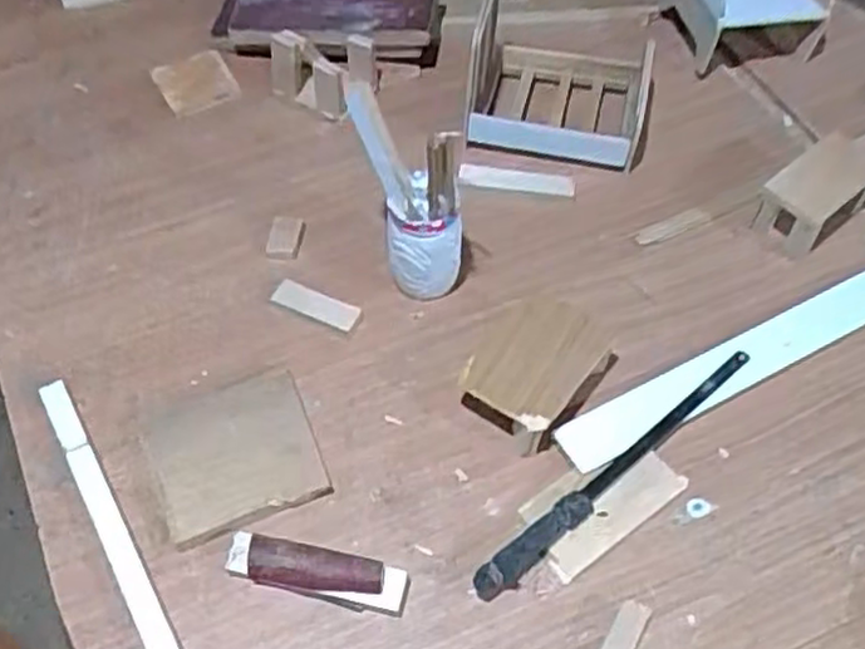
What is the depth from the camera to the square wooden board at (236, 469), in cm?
68.0
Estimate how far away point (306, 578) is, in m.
0.61
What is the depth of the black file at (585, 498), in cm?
66.3
